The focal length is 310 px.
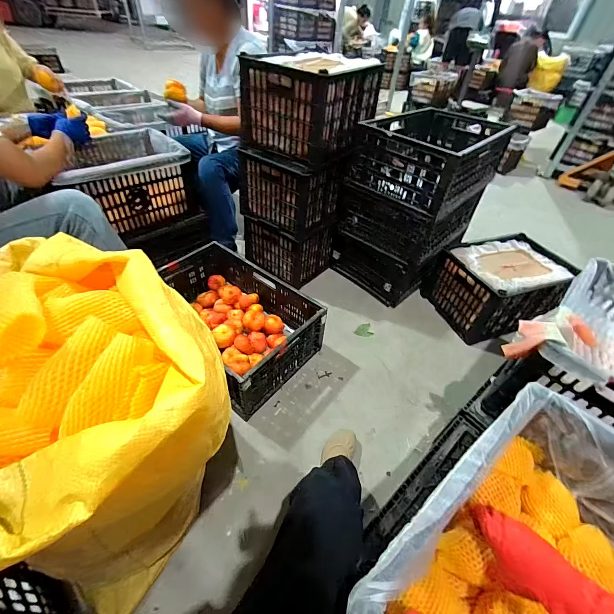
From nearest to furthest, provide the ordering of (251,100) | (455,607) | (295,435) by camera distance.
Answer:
(455,607) < (295,435) < (251,100)

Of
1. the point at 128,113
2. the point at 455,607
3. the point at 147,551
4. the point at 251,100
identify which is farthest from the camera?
the point at 128,113

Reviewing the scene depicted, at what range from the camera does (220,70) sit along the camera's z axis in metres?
1.487

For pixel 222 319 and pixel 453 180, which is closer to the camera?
pixel 453 180

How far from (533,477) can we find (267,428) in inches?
27.79

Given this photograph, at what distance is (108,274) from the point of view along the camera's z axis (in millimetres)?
536

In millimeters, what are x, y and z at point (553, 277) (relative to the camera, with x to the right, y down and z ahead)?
(992, -121, 1251)

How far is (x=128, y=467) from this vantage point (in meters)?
0.268

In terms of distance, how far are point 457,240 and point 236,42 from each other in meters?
1.386

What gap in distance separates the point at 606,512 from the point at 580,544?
0.258 ft

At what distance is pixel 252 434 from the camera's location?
99.5cm

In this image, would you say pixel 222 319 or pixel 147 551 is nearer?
pixel 147 551

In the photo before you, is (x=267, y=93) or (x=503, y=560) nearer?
(x=503, y=560)

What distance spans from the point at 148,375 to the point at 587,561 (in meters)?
0.760

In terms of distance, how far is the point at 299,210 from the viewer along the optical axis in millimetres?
1257

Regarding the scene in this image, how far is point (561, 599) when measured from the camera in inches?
14.22

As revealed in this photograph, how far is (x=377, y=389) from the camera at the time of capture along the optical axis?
114.4cm

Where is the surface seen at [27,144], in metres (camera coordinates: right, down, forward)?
(-1.205, -0.701, 1.338)

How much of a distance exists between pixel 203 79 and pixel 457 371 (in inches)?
70.33

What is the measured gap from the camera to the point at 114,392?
1.143 feet

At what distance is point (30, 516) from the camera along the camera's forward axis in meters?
0.295

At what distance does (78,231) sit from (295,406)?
37.17 inches

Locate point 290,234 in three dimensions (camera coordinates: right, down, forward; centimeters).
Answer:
(-7.3, -31.7, 136.3)
